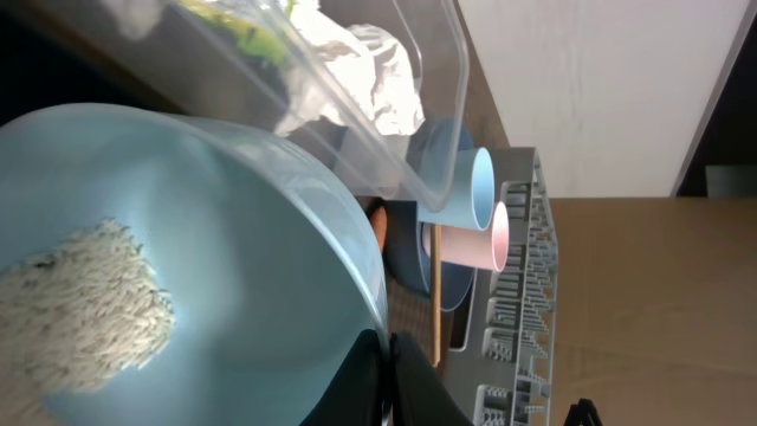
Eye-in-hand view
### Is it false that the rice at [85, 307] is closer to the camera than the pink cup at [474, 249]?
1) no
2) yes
1)

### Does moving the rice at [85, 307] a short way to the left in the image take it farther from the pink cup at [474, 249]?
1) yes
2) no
1)

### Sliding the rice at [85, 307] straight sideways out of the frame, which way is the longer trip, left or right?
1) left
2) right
2)

